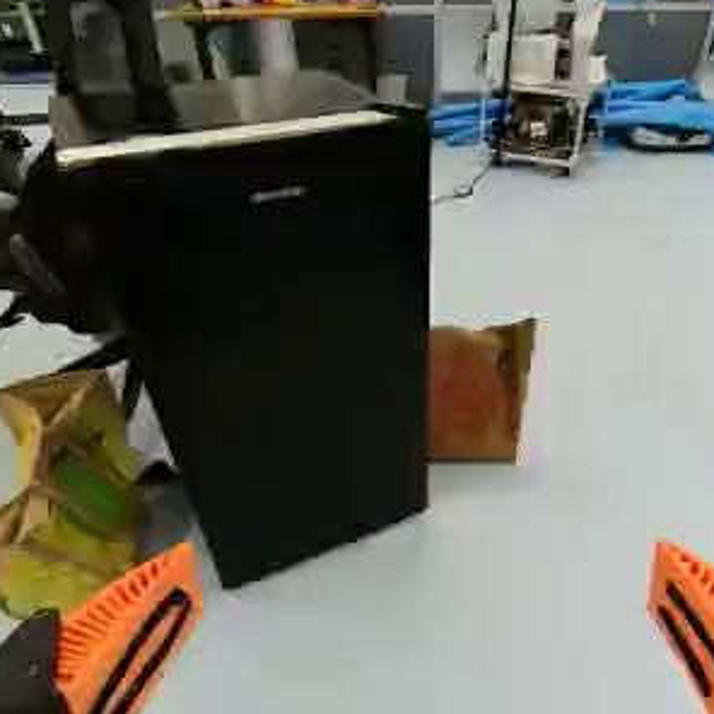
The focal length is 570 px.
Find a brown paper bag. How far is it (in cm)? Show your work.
Position in the image: (476, 389)
Opposite edges: (482, 329), (482, 461)
Size in pixels = 461 - 329 = 132 px
Actual size: about 31.8 cm
Depth = focal length * actual size / size in pixels = 570 * 31.8 / 132 = 137.3 cm
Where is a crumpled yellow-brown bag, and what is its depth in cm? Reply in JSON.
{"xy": [78, 490], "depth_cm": 109.3}
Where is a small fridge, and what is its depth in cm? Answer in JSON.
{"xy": [297, 324], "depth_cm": 85.2}
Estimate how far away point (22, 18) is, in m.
4.833
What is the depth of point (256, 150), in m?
0.696
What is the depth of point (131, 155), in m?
0.652
